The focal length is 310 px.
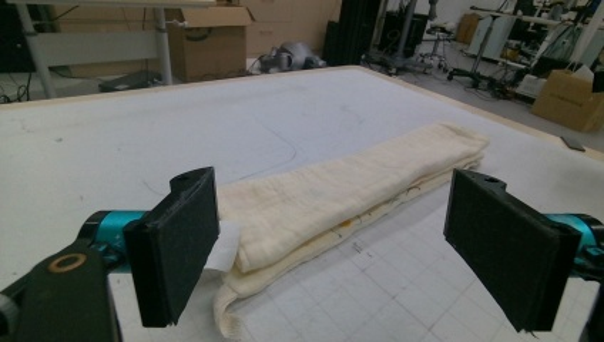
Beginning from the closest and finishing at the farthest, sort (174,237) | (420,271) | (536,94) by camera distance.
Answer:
(174,237), (420,271), (536,94)

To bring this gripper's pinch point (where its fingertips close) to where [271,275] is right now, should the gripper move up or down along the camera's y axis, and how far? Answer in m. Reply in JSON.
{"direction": "down", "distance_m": 0.055}

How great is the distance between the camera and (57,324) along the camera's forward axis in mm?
45

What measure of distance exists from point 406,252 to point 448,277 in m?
0.029

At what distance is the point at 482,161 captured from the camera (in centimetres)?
34.6

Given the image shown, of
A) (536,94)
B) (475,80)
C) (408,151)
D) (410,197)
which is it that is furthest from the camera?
(475,80)

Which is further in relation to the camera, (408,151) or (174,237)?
(408,151)

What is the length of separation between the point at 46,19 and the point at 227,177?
6.492 ft

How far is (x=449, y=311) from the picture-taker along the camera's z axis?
178 millimetres

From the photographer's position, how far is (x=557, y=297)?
65mm

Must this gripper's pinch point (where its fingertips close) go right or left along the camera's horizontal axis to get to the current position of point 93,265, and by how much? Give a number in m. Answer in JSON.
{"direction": "left", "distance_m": 0.051}

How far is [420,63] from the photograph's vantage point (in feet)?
11.224

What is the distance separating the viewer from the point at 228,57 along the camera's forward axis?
244.7cm

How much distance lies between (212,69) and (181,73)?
238 millimetres

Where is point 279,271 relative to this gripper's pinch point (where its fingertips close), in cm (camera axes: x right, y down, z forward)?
(-2.3, 5.4, 7.1)

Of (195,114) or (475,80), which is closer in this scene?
(195,114)

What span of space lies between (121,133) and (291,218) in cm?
21.5

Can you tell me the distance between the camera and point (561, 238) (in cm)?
6.1

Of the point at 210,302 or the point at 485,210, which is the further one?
the point at 210,302

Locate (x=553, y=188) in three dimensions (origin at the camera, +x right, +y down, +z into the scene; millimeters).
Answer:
(260, 20, 315)

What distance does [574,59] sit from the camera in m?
2.951

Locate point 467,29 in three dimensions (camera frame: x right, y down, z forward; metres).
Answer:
(2.011, -1.692, 3.682)

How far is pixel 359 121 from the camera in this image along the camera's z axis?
1.322 feet

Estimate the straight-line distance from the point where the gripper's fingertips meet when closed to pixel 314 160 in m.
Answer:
0.194

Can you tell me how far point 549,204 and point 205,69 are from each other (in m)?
2.433

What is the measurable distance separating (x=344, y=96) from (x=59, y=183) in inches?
14.71

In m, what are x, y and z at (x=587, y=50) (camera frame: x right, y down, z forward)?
(2.719, -1.131, 2.910)
